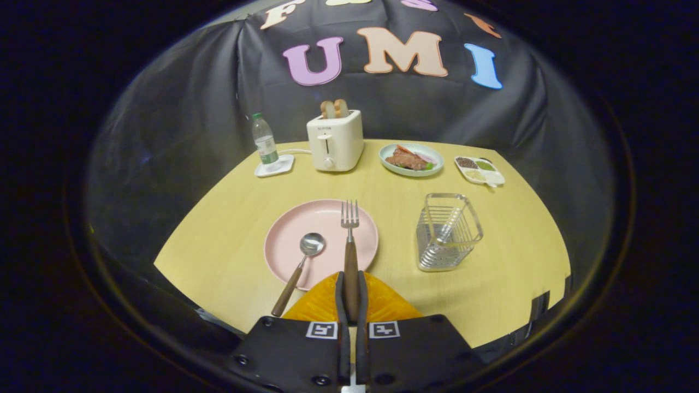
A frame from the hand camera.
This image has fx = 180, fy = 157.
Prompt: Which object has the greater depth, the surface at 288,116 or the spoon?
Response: the surface at 288,116

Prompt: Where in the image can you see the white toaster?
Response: 335,141

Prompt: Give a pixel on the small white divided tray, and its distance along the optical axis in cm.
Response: 480,170, 48cm

